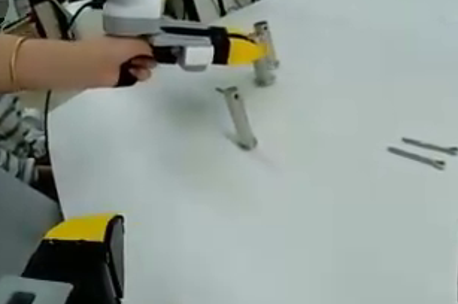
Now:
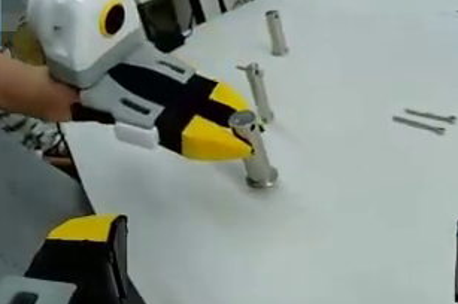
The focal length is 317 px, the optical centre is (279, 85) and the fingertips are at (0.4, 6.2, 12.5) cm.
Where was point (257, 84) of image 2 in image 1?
[236, 108]
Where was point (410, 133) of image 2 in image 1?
[407, 166]
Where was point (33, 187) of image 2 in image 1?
[12, 209]
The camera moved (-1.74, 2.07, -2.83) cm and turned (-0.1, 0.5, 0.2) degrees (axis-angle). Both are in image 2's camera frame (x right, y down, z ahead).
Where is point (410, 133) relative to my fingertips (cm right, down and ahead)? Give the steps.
In image 1: (407, 166)
Lens distortion: large, but it mostly cancels out here
Corrected for the turn = (407, 166) rotated by (0.1, -0.5, -0.2) degrees = (404, 165)
Parallax in y = 165 − 133 = 32 px
Pixels from centre = 165 − 85 = 80 px
Depth = (focal length × move down − pixels from centre × move ahead) ÷ parallax = (317 × 2.07 − 80 × (-2.83)) ÷ 32 = (656.19 − (-226.4)) ÷ 32 = 882.59 ÷ 32 = 27.6 cm
Right of the camera ≈ 12.2 cm
Down from the camera ≈ 4.5 cm
Offset = (right, down, depth) − fingertips = (12.2, 4.5, 27.6) − (0.4, 6.2, 12.5) = (11.8, -1.7, 15.1) cm
Would closing now pinch that exact spot? no
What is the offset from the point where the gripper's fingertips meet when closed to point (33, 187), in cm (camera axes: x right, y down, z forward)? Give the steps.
In image 1: (12, 209)
Lens distortion: too large to triangulate
Estimated depth ≈ 22.9 cm
Right of the camera ≈ -24.2 cm
Down from the camera ≈ 10.0 cm
Offset = (right, down, depth) − fingertips = (-24.2, 10.0, 22.9) − (0.4, 6.2, 12.5) = (-24.6, 3.8, 10.4) cm
Would closing now pinch that exact spot? no
